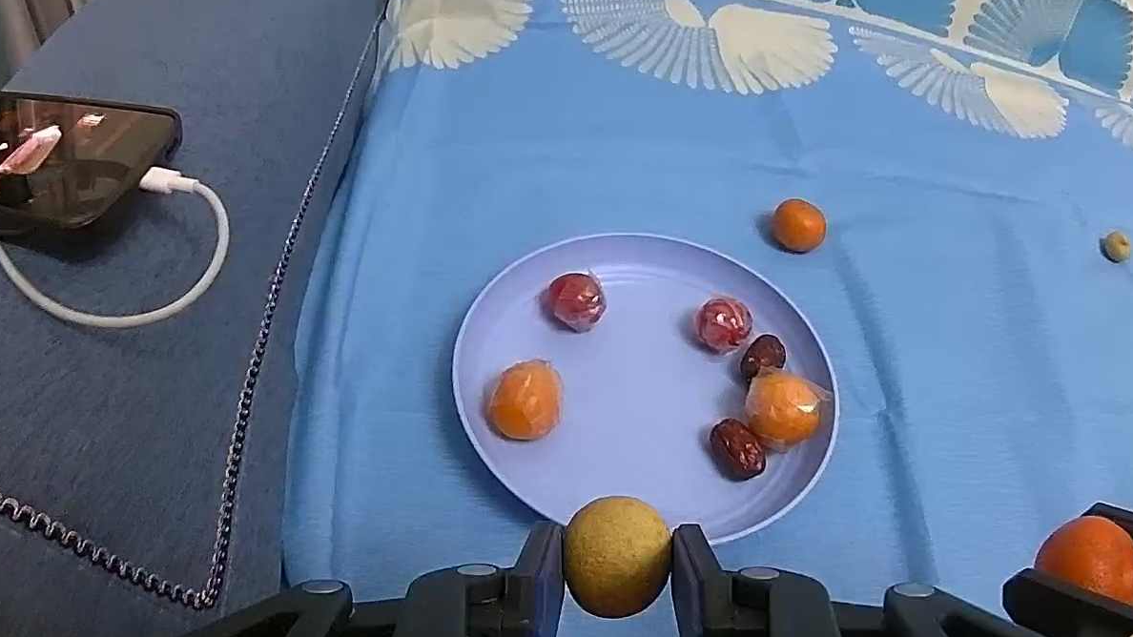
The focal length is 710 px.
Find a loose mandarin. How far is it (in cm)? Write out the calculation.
Location: (797, 225)
Endpoints: (768, 226), (827, 226)
Size in the image = 827 - 768 = 59 px
Actual size ≈ 4.1 cm
Depth = focal length × actual size / size in the image = 710 × 4.1 / 59 = 49.3 cm
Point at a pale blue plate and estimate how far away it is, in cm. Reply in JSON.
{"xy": [643, 304], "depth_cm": 41.3}
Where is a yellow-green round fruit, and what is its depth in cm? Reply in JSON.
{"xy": [616, 554], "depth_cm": 13.1}
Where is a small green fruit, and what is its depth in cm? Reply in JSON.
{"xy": [1115, 247], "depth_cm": 51.6}
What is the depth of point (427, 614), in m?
0.088
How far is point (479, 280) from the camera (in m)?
0.417
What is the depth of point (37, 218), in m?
0.188
